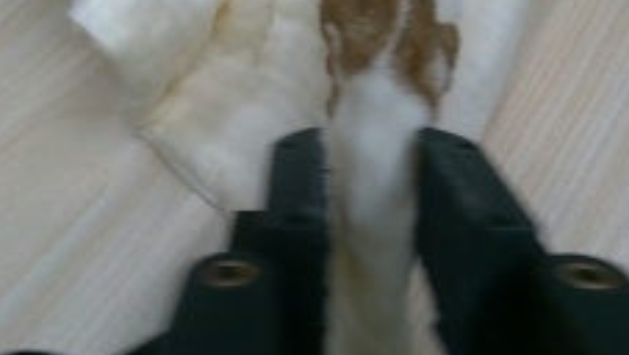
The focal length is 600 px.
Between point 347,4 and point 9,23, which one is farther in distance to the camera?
point 9,23

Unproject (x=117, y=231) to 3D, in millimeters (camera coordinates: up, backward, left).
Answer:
(-12, -141, 46)

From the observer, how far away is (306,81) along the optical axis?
0.127 m

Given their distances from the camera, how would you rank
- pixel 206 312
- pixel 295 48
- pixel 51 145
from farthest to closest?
pixel 51 145 → pixel 295 48 → pixel 206 312

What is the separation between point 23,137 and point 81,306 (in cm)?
4.8

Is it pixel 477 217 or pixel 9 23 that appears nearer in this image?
pixel 477 217

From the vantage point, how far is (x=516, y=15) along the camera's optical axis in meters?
0.137

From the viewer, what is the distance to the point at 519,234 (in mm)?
74

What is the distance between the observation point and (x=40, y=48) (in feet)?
0.534

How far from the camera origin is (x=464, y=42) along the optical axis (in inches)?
5.19

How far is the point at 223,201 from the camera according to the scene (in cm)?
13.1

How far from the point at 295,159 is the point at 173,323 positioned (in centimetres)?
3.6

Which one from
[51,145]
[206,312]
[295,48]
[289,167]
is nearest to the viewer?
[206,312]

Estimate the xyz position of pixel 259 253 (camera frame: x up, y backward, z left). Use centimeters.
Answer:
(-0.9, -7.6, 0.7)

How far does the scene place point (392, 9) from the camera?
0.098 metres

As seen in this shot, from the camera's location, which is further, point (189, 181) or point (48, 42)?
point (48, 42)

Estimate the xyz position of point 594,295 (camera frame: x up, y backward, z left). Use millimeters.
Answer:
(-13, -66, -31)

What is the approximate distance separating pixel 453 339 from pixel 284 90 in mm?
69

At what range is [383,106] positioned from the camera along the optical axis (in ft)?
0.325

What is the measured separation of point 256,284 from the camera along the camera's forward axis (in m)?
0.070

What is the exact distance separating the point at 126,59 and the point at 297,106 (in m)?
0.037

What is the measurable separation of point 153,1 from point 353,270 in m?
0.071
